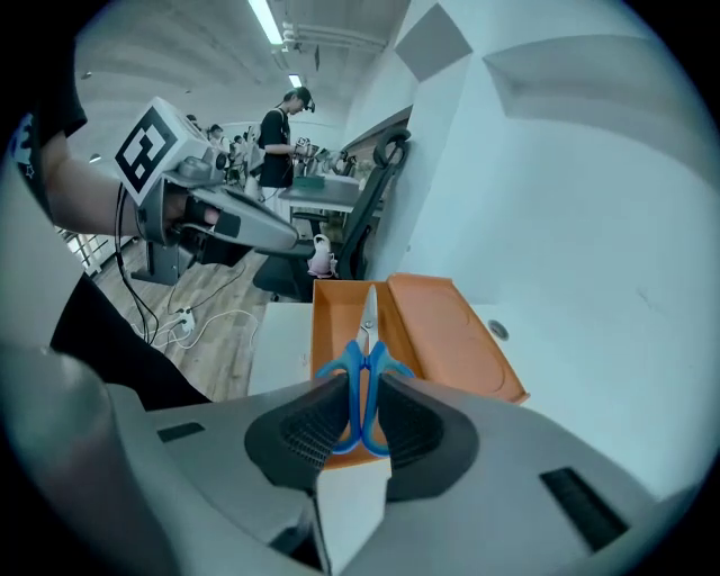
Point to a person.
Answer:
(281, 129)

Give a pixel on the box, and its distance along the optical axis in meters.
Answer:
(446, 332), 0.235 meters

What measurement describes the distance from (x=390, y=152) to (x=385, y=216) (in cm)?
35.9

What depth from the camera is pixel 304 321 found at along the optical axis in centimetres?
28.7

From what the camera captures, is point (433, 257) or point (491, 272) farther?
point (433, 257)

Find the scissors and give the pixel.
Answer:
(368, 321)

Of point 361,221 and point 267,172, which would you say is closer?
point 361,221

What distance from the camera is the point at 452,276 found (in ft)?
2.275

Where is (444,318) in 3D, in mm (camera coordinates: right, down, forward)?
(138, 49, 256)

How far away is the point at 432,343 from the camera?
21.5cm

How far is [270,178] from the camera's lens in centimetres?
130.8

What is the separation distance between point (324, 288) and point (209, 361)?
1.164 m

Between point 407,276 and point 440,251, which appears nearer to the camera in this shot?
point 407,276

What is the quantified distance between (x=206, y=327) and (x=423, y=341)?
4.827 feet

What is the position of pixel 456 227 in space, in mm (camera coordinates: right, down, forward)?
(410, -259, 645)

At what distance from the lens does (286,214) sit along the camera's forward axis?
113.9 centimetres

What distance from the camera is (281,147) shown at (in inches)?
45.34

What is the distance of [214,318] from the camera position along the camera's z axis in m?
1.067

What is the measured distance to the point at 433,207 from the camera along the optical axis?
1.888 feet

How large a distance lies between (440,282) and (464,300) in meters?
0.059
